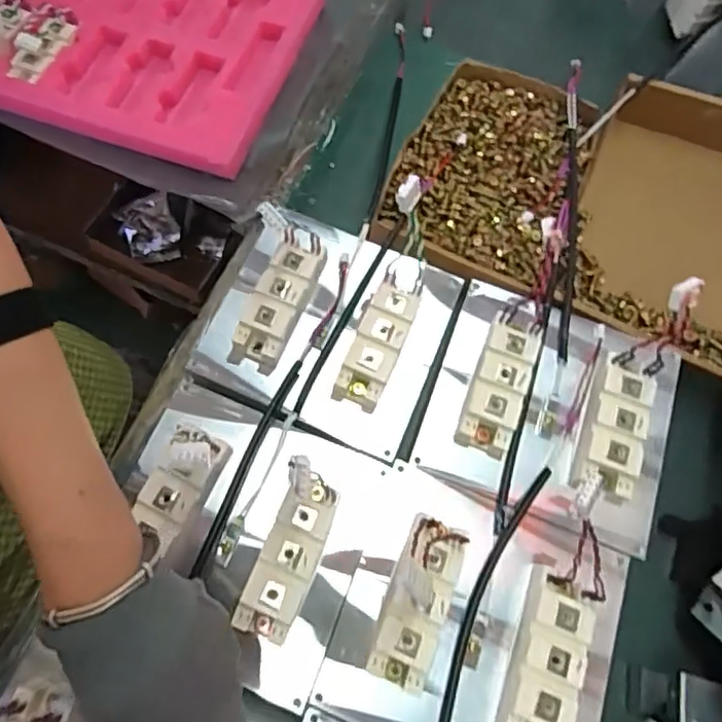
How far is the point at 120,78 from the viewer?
22.53 inches

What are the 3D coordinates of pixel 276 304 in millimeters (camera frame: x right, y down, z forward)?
(-60, -41, 433)

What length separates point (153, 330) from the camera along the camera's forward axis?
1142mm

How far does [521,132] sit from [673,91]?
124 millimetres

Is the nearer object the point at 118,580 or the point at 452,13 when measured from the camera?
the point at 118,580

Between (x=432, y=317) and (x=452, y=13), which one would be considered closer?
(x=432, y=317)

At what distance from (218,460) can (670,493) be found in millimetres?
328

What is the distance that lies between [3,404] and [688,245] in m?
0.51

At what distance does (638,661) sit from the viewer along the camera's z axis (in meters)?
0.46

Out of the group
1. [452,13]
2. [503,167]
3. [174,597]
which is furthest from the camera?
[452,13]

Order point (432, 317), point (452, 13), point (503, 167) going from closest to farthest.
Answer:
point (432, 317), point (503, 167), point (452, 13)

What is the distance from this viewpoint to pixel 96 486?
11.86 inches

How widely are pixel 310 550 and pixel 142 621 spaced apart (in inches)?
4.18

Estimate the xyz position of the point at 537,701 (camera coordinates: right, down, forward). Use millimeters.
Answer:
(94, 182, 369)

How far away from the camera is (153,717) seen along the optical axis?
0.30m

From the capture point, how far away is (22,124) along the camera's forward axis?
0.56 meters

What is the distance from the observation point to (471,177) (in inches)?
21.00

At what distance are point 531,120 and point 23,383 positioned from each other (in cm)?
46.8

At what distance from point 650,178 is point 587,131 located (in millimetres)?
68

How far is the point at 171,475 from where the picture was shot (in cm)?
39.1

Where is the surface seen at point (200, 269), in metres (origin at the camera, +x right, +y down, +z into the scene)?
(-0.254, -0.146, 0.959)

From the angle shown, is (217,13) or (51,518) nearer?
(51,518)

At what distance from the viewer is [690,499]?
48.5 centimetres
